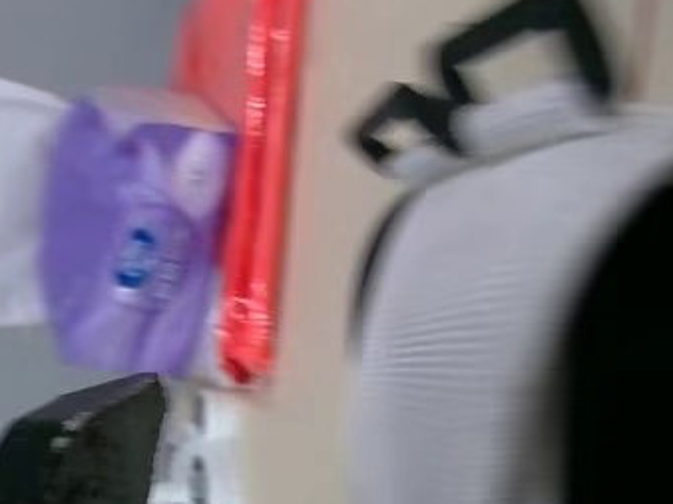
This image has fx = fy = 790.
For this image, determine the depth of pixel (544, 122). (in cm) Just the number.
11
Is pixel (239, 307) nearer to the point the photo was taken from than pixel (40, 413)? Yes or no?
no
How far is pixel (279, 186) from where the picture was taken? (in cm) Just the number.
34
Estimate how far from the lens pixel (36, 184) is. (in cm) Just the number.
37
